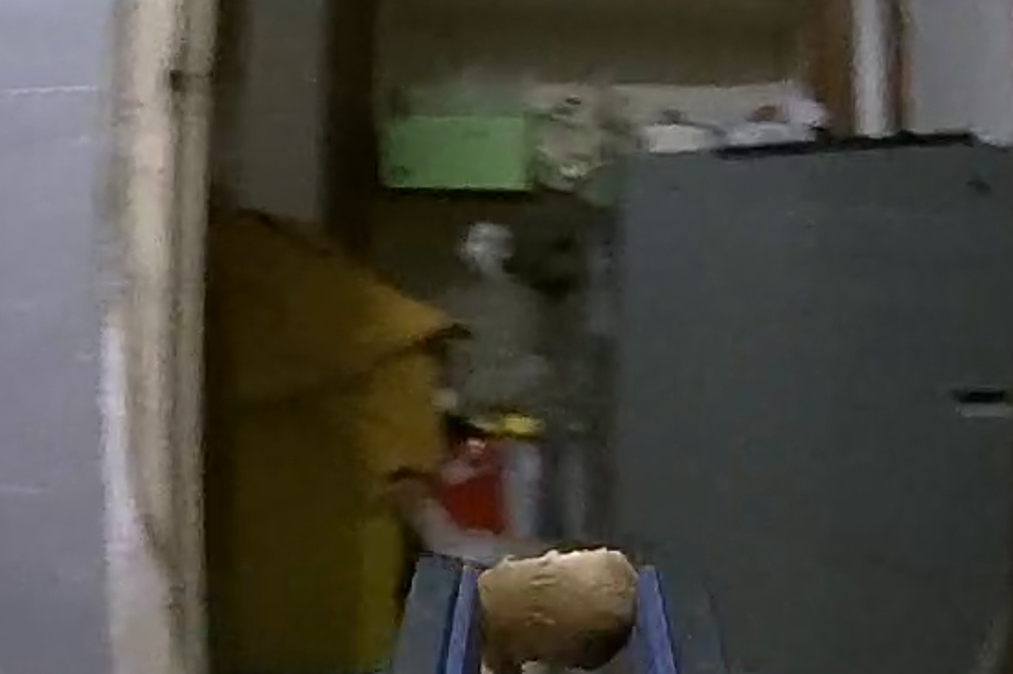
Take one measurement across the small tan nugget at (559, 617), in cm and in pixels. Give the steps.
Physical size ≈ 1.4 cm
Endpoints: (554, 549), (563, 668)
Size in pixels = √((563 − 554)² + (668 − 549)²) = 119 px
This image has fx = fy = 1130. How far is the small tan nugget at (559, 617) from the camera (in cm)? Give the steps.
Depth = focal length × physical size ÷ size in pixels = 1130 × 1.4 ÷ 119 = 13.3 cm
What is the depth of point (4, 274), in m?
0.771
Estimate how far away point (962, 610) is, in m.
1.123
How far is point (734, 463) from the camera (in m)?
1.119
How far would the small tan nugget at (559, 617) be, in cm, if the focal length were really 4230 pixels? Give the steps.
Depth = focal length × physical size ÷ size in pixels = 4230 × 1.4 ÷ 119 = 49.8 cm
